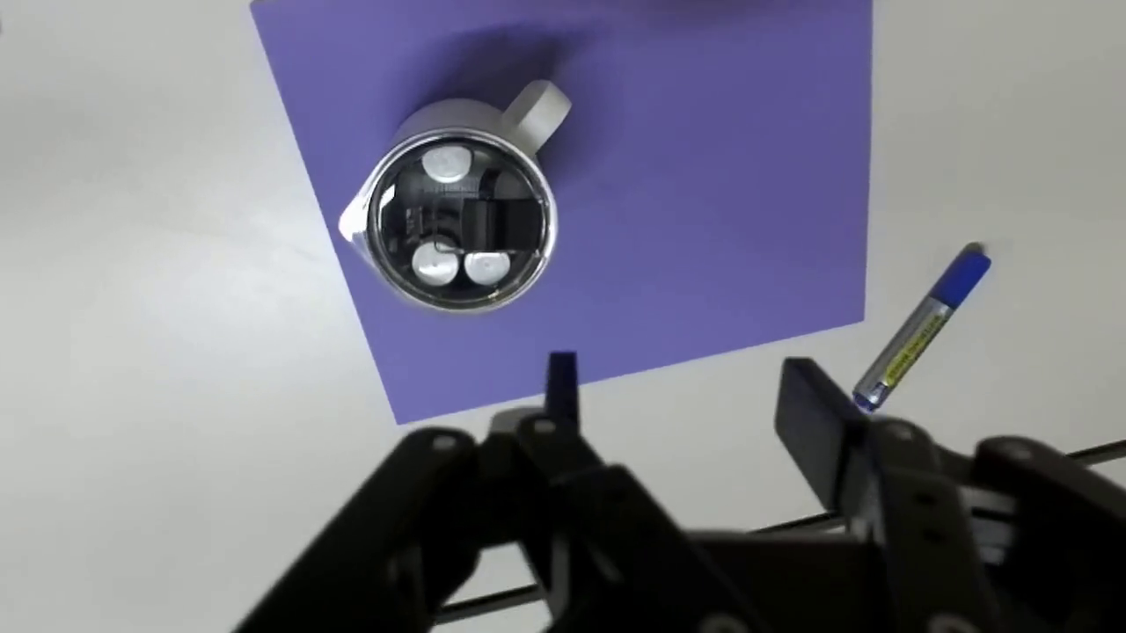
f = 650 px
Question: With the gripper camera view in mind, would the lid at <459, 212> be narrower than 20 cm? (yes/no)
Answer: Yes.

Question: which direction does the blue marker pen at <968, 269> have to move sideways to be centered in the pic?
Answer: left

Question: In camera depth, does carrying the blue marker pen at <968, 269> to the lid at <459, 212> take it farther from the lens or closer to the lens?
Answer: closer

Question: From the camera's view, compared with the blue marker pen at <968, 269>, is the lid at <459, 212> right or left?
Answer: left

